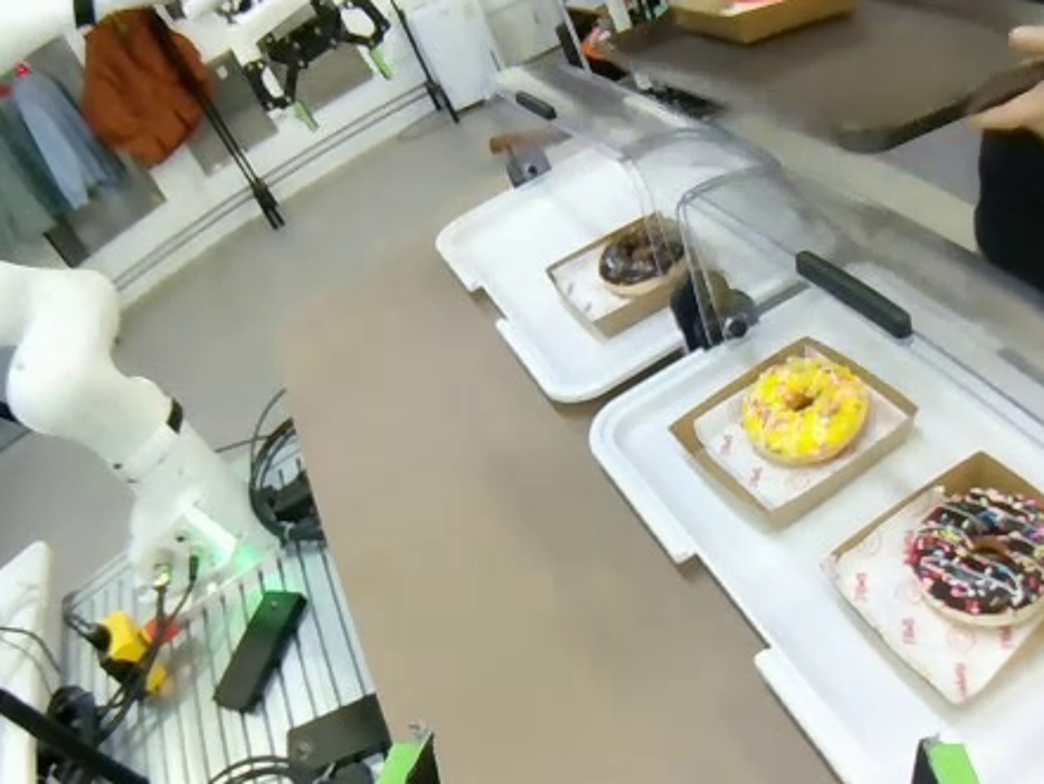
(1) Distance, the sprinkled donut at (986, 550) to the yellow donut at (806, 403), in centimetres? Digits only.
Solution: 19.9
(2) Farther one, the sprinkled donut at (986, 550) or the cardboard box at (853, 463)?
Solution: cardboard box
(3) Across, is the yellow donut at (806, 403) bigger than 4.5 cm? True or false?
Solution: True
